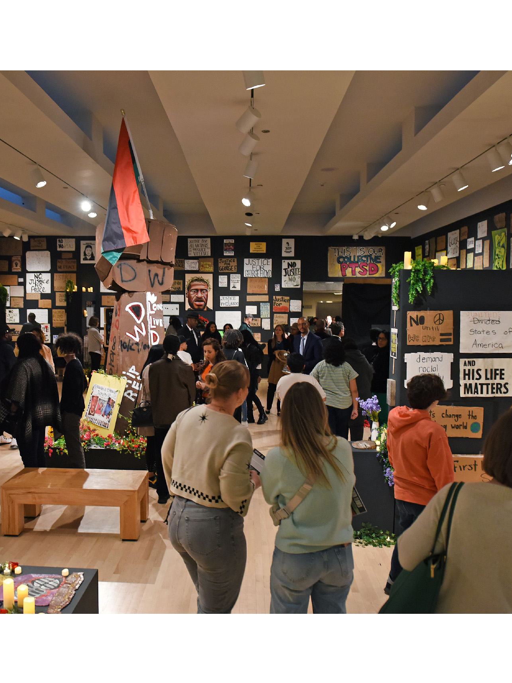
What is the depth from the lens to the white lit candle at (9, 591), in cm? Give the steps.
Edges: (8, 578), (9, 608)
Physical span across the line of sight ≈ 13.3 cm
Apparent span = √((9 - 8)² + (608 - 578)²) = 30 px
Focal length ≈ 550 px
Distance from the camera = focal length × physical span / apparent span = 550 × 13.3 / 30 = 243.8 cm
